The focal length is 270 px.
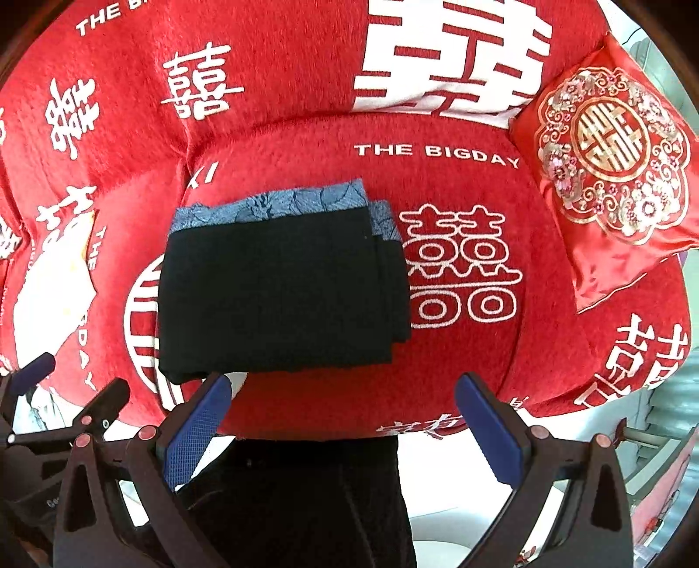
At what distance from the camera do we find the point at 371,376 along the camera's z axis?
0.308 meters

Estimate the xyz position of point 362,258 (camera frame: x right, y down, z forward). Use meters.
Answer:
(0.018, -0.037, 0.251)

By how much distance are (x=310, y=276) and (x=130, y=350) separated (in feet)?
1.109

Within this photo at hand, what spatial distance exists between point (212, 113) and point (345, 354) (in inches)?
16.97

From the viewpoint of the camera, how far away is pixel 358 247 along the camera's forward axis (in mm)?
252

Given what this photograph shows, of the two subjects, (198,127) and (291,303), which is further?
(198,127)

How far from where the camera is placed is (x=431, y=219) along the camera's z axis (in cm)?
33.8

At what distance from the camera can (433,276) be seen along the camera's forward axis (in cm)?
31.7

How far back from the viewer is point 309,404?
0.310m

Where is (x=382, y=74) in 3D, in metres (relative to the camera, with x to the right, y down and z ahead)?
(0.061, -0.343, 0.306)

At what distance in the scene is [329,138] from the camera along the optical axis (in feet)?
1.290

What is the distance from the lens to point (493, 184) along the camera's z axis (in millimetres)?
354

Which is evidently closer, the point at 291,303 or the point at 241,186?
the point at 291,303

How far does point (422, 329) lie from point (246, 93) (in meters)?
0.434

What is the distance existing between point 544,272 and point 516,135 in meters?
0.277

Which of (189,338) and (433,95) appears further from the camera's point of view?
(433,95)

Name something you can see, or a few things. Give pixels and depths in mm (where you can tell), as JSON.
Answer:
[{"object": "blue garment", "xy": [271, 203], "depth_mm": 274}, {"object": "dark cloth", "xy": [306, 503]}, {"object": "red embroidered cushion", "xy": [612, 162]}, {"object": "sofa cover", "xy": [280, 57]}]

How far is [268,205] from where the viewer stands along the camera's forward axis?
274mm
